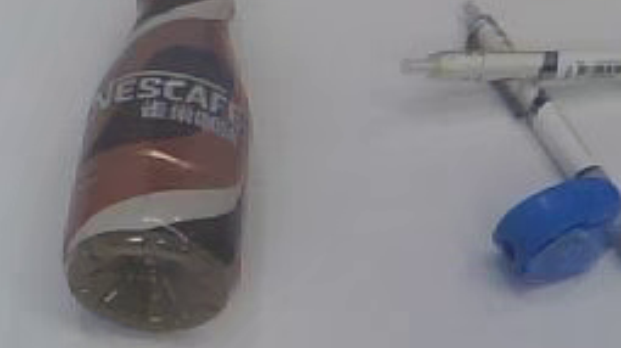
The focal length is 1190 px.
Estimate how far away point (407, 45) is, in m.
0.493
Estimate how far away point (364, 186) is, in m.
0.446
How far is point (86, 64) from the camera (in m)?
0.483
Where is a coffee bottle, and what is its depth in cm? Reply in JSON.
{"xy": [159, 137], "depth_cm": 38.6}
